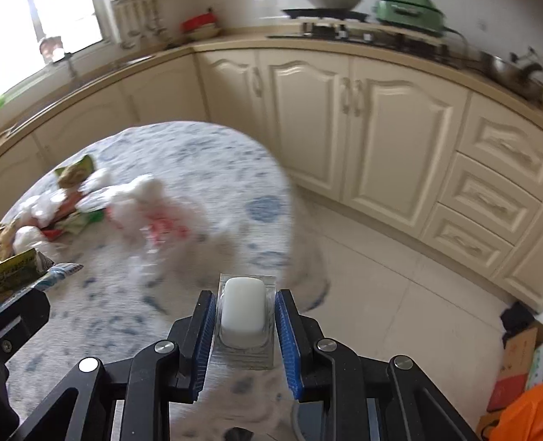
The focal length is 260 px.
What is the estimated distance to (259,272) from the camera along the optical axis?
20.5cm

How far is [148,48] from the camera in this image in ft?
4.232

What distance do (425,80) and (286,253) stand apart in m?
0.753

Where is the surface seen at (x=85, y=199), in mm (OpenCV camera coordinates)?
(-182, -23, 206)

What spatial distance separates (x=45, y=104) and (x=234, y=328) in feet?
5.175

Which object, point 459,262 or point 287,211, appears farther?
point 459,262

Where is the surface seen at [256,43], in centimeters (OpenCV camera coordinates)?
(-3.9, -71.5, 86.0)

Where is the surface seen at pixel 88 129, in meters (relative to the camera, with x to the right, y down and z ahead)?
(-0.737, -0.387, 0.811)

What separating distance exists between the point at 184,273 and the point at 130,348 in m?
0.080

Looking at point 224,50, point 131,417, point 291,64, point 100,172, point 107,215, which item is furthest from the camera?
point 224,50

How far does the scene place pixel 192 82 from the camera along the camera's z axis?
1136 millimetres

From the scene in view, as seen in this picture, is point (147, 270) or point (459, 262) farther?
point (459, 262)

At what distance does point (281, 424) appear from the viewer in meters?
0.610

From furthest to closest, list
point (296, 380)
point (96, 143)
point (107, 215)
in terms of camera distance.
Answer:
point (96, 143) > point (107, 215) > point (296, 380)

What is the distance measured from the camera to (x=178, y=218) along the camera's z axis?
0.213m

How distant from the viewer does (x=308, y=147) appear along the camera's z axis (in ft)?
3.541

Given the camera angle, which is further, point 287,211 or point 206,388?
point 287,211

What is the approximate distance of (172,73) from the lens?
102.3 centimetres

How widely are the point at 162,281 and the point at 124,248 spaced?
0.224 ft

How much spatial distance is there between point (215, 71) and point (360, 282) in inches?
45.35

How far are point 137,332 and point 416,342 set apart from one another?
94.8cm

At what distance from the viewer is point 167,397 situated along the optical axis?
0.059 meters

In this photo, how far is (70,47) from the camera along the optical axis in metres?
0.946
